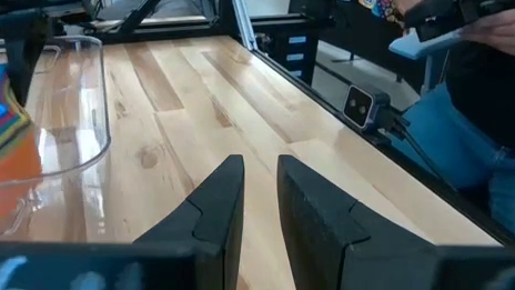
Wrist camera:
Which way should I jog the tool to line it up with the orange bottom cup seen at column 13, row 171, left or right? Left.
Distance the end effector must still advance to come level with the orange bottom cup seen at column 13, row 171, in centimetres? 12.4 cm.
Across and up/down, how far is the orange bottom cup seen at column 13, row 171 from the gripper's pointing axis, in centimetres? Left 16.4 cm and down 7.1 cm.
